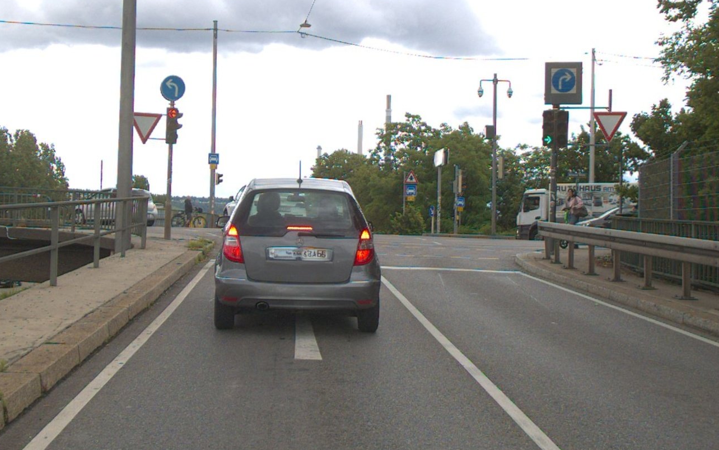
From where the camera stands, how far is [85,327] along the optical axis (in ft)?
26.3

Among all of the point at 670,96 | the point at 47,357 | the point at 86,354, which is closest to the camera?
the point at 47,357

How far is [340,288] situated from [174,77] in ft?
47.1

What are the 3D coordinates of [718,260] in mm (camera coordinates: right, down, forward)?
(4507, 420, 11624)

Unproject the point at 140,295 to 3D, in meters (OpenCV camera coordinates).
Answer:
(-2.52, 0.78, 10.35)

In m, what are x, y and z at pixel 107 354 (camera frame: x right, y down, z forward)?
(-2.20, 1.08, 7.86)

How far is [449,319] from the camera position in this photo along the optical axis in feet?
35.5

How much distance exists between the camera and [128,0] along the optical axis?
18249 mm

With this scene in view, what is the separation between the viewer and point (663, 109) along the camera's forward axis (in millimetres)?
22245

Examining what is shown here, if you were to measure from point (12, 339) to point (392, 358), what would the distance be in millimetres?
3246

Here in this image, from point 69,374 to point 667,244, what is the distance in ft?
30.8

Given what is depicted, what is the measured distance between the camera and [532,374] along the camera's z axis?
7.76 metres

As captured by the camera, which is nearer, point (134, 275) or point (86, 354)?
point (86, 354)

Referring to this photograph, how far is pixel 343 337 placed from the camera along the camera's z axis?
30.2 feet

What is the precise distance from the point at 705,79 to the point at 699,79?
3.34 m

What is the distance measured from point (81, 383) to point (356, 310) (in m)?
3.14

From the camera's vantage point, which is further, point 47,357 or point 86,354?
point 86,354

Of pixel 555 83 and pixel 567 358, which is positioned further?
pixel 555 83

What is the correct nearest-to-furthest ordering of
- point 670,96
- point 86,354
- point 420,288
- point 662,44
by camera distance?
point 86,354 < point 420,288 < point 670,96 < point 662,44

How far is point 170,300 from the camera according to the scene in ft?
38.0

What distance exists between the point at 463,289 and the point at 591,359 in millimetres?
5860

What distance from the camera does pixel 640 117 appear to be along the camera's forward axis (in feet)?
80.5

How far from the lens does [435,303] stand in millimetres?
12302
